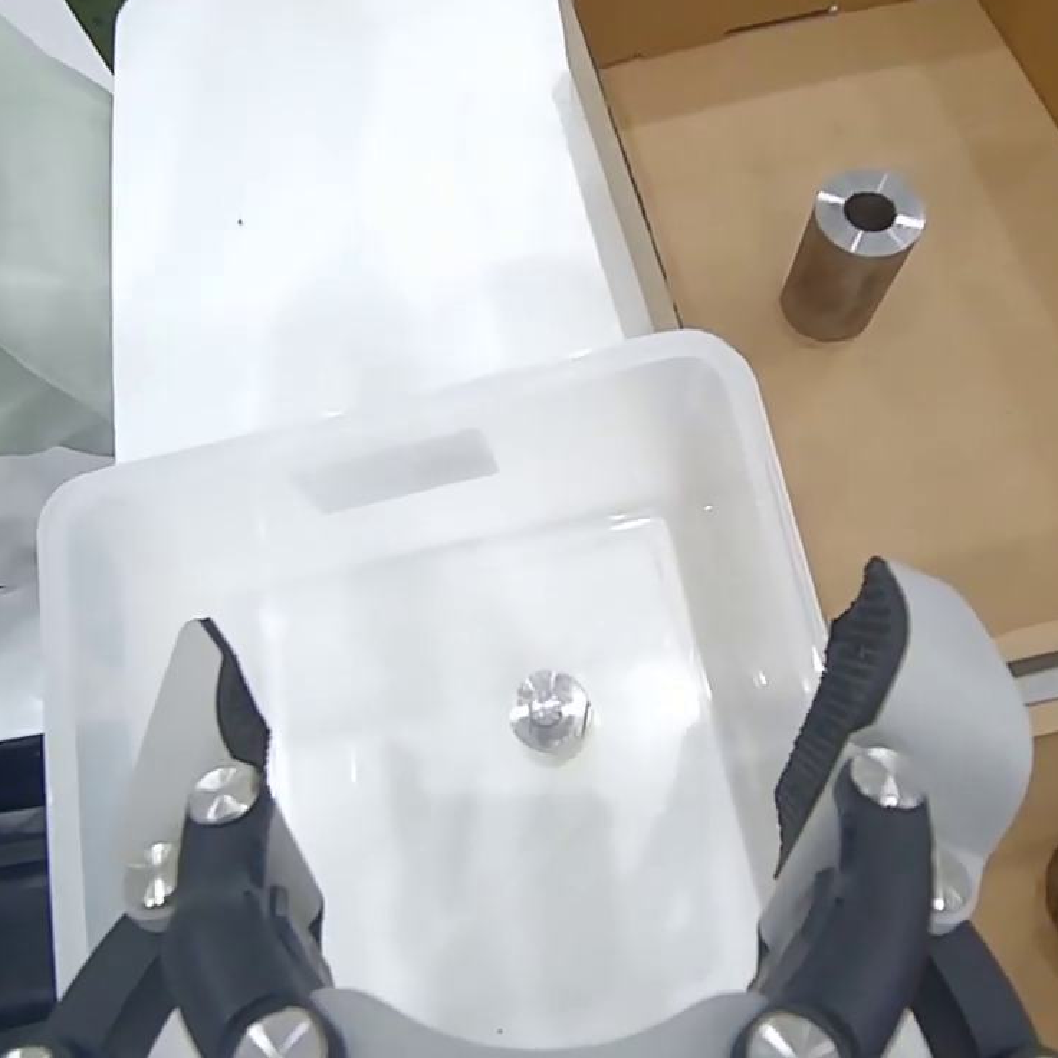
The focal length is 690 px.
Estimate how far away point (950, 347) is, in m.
0.271
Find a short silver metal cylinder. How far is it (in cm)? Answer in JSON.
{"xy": [863, 227], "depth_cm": 24.3}
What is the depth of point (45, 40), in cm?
116.8
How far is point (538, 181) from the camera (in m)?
0.314
